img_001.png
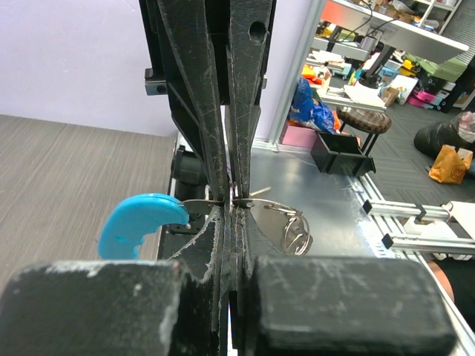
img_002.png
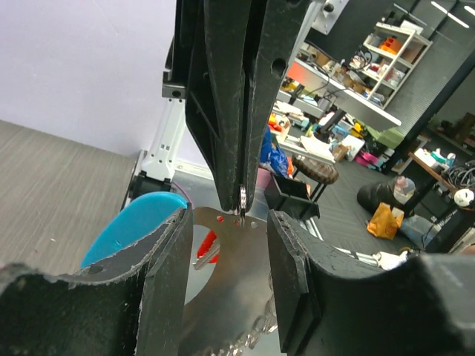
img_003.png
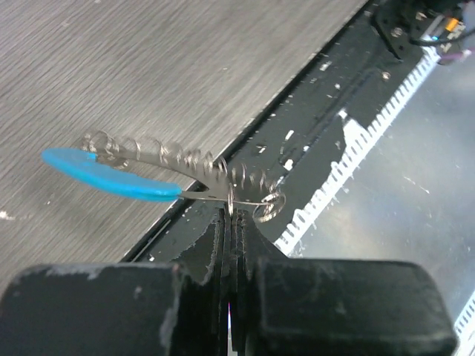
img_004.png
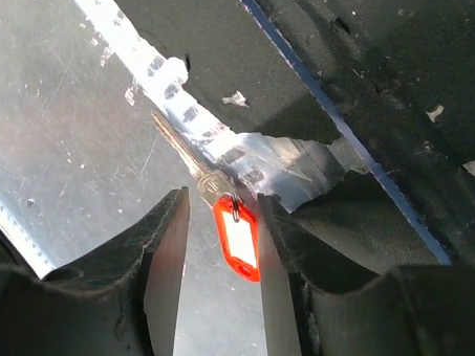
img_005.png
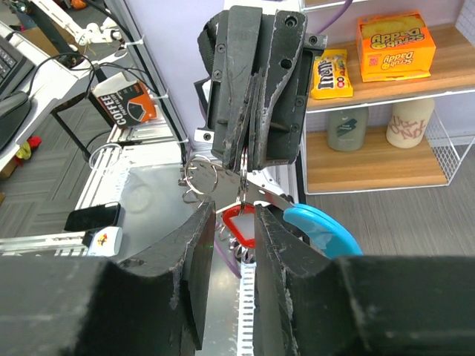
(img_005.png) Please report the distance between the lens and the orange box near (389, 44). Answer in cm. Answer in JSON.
{"estimate_cm": 47.2}
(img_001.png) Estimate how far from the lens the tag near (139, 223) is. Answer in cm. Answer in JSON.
{"estimate_cm": 16.0}
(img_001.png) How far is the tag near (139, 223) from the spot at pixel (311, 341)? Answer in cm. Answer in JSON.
{"estimate_cm": 14.4}
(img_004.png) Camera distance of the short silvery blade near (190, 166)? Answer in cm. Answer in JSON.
{"estimate_cm": 17.2}
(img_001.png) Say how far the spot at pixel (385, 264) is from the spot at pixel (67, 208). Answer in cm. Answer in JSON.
{"estimate_cm": 65.0}
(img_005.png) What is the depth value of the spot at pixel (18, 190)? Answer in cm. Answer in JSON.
{"estimate_cm": 207.2}
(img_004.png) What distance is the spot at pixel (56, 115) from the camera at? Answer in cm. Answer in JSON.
{"estimate_cm": 22.6}
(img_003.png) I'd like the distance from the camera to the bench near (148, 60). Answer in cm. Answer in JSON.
{"estimate_cm": 26.8}
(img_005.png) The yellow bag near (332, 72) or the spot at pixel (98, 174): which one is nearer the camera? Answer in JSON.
{"estimate": "yellow bag near (332, 72)"}
